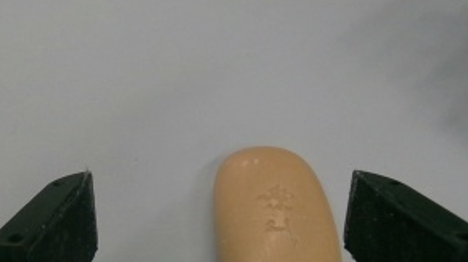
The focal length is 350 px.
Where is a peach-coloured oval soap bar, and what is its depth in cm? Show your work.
Pixel: (275, 229)
Edge pixels: (217, 243), (335, 230)
Size in pixels = √((335 − 217)² + (243 − 230)²) = 119 px
True size ≈ 5.6 cm
Depth = focal length × true size ÷ size in pixels = 350 × 5.6 ÷ 119 = 16.5 cm
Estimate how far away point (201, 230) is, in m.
0.185
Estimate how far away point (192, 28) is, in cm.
27.4
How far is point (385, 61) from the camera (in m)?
0.256
